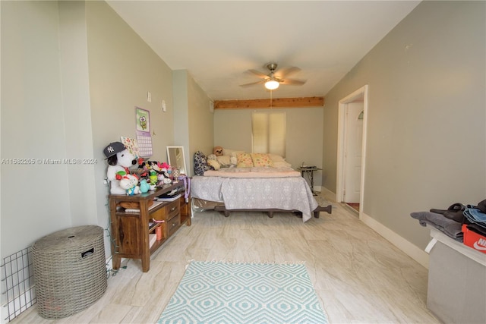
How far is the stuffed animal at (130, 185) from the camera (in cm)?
156.7
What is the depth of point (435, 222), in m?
1.082
